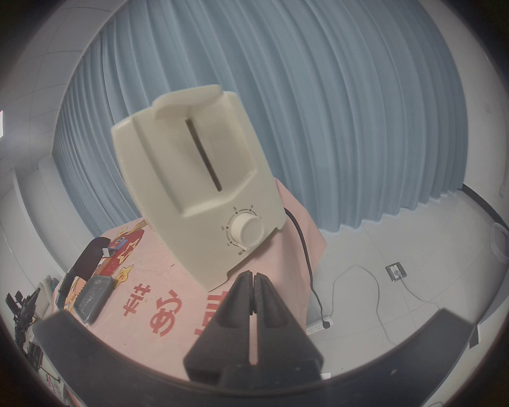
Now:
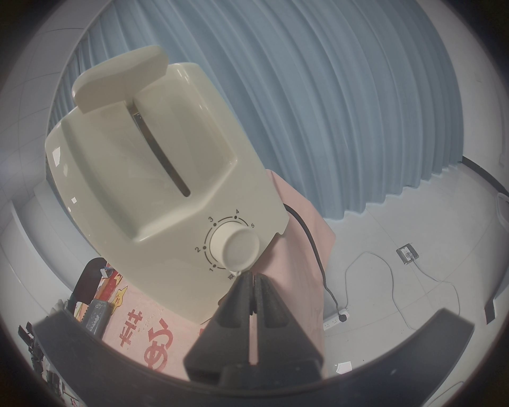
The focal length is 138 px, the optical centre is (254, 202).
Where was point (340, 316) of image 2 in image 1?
[324, 323]
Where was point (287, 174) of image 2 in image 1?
[290, 182]
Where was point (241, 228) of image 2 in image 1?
[254, 217]
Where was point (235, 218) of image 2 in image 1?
[249, 210]
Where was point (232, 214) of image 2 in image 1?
[248, 207]
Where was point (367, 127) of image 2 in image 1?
[370, 147]
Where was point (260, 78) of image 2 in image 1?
[277, 89]
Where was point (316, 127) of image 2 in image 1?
[322, 142]
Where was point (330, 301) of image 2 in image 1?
[316, 307]
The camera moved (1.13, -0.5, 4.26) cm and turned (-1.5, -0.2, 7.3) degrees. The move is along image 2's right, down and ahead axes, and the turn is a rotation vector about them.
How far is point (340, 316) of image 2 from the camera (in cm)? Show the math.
Match in image 1: (324, 323)
Lens distortion: too large to triangulate
Estimated depth ≈ 44.3 cm
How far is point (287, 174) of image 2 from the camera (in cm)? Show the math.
Match in image 1: (290, 182)
Lens distortion: small
With the camera's turn undone = (290, 182) rotated by (1.5, 0.2, -7.3) degrees = (288, 174)
Disparity in x = 288 − 287 = 1 px, too small to triangulate
Estimated depth ≈ 87.5 cm
